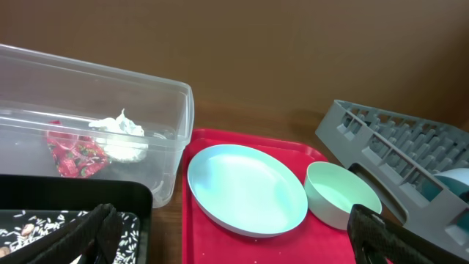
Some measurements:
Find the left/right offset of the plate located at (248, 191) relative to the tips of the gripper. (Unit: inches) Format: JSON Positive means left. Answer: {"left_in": -0.8}
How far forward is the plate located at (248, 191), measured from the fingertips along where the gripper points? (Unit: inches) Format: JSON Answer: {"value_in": 8.7}
